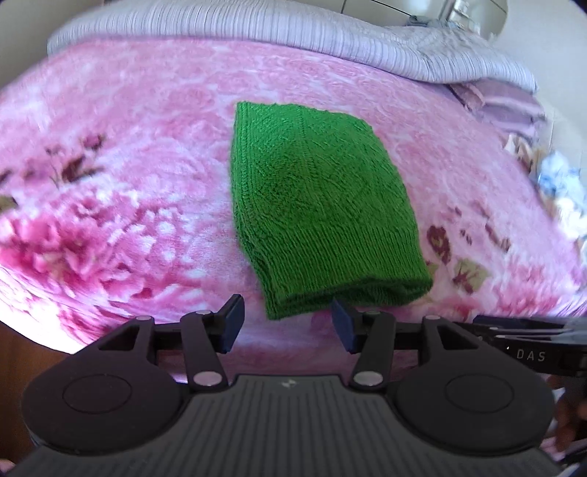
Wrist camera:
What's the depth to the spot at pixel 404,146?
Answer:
Estimated at 465 millimetres.
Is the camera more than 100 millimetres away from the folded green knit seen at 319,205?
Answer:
yes
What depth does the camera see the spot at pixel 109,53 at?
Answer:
It's 526 millimetres away.
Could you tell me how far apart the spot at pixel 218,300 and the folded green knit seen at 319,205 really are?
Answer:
It's about 125 millimetres.
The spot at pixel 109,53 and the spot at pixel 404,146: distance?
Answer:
Best guess: 807 millimetres.
